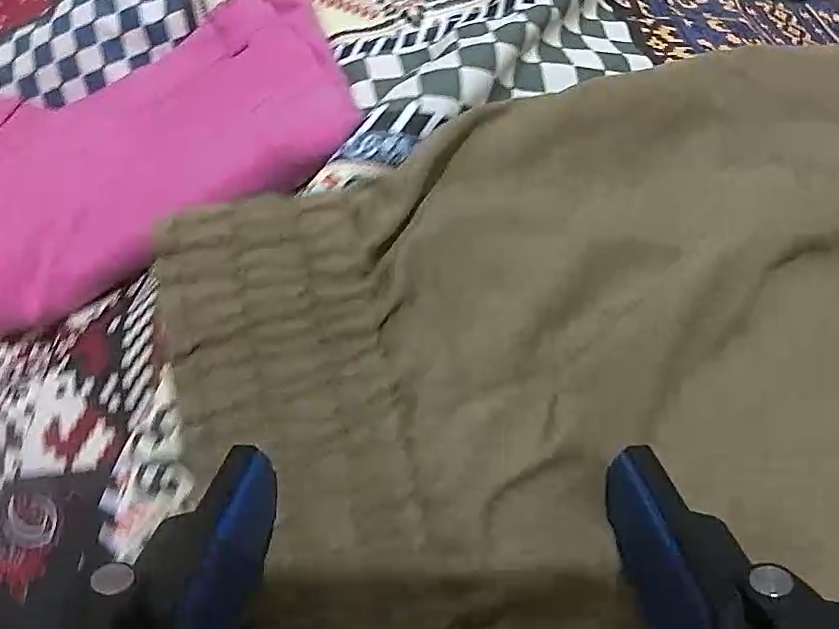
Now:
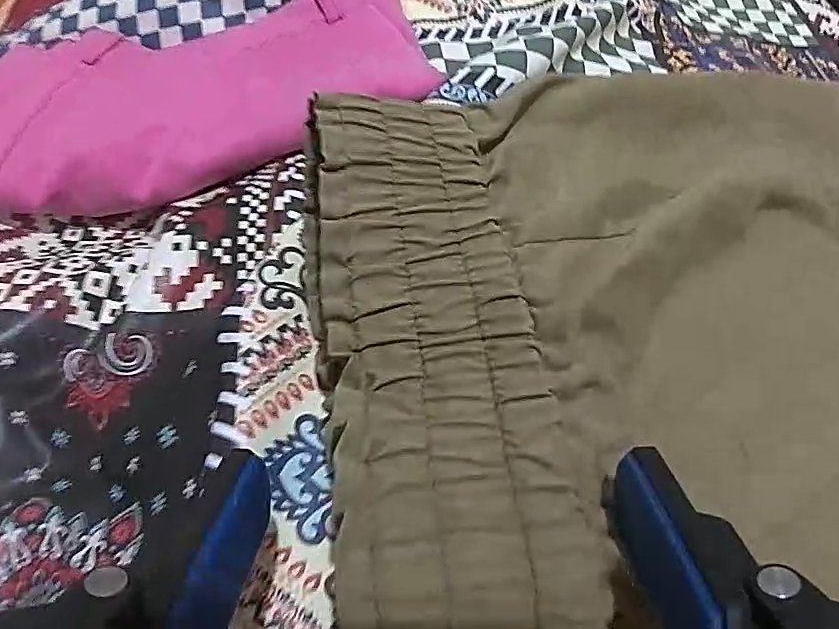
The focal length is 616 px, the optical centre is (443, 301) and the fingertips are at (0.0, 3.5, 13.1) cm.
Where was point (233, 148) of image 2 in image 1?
[122, 246]
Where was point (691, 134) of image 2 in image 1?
[674, 147]
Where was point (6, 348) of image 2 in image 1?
out of view
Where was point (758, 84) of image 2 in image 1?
[755, 61]
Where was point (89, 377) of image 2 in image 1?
[1, 547]
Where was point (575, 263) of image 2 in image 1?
[493, 429]
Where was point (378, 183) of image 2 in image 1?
[233, 365]
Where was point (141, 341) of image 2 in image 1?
[44, 503]
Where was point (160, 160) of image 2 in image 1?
[47, 272]
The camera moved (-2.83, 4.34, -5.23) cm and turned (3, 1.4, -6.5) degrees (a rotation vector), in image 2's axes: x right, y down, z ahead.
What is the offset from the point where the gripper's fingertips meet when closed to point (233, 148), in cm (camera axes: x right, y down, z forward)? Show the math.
Match in image 1: (122, 246)
Lens distortion: too large to triangulate
Estimated depth ≈ 24.7 cm
Right of the camera ≈ -9.0 cm
Down from the camera ≈ -6.6 cm
From the fingertips = (right, down, depth) − fingertips = (-9.0, -6.6, 24.7) − (0.0, 3.5, 13.1) = (-9.0, -10.1, 11.6) cm
Between the fingers? no
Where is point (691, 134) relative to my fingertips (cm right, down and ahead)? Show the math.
Match in image 1: (674, 147)
Lens distortion: too large to triangulate
Estimated depth ≈ 23.9 cm
Right of the camera ≈ 10.5 cm
Down from the camera ≈ -7.1 cm
From the fingertips = (right, down, depth) − fingertips = (10.5, -7.1, 23.9) − (0.0, 3.5, 13.1) = (10.5, -10.6, 10.8) cm
Between the fingers? no
